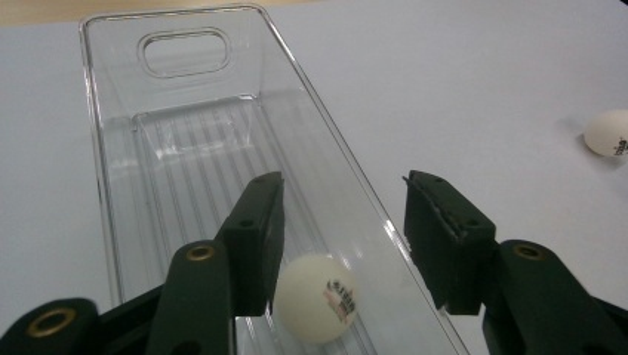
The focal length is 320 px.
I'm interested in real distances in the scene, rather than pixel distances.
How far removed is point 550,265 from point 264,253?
0.194 ft

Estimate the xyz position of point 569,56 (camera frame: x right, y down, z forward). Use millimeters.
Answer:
(296, -140, 369)

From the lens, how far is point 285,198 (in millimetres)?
213

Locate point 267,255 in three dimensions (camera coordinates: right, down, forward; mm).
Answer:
(-11, 18, 77)

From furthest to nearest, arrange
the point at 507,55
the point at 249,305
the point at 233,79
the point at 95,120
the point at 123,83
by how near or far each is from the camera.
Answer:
the point at 507,55, the point at 233,79, the point at 123,83, the point at 95,120, the point at 249,305

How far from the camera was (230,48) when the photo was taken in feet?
0.712

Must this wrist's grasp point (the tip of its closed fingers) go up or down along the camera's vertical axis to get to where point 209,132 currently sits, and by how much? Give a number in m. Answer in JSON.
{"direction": "up", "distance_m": 0.040}

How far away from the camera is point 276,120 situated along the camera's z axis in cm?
24.7

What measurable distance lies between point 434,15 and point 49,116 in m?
0.383

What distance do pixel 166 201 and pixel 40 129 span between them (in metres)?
0.102

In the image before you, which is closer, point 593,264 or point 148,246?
point 148,246

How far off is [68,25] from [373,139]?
27.0 cm

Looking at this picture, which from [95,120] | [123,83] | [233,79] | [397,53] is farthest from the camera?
[397,53]

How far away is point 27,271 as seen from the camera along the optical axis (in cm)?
16.6

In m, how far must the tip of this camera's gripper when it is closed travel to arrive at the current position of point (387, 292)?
0.102

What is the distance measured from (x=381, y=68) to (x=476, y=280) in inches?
10.29

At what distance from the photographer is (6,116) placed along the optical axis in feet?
0.696

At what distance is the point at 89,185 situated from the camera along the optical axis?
0.641 ft

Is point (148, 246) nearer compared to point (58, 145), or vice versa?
point (148, 246)

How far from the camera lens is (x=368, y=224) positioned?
211mm

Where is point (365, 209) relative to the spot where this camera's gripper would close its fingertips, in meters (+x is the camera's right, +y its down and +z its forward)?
(0.025, 0.014, 0.103)

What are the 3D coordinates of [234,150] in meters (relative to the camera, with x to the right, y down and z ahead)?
(-0.056, -0.020, 0.227)

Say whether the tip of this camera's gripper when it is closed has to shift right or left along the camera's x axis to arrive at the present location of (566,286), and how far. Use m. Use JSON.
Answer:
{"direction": "right", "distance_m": 0.036}

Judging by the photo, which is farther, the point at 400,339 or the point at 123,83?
the point at 123,83

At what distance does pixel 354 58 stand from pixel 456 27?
15.0 cm

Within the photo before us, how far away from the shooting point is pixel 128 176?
20.2 centimetres

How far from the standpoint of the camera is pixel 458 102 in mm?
292
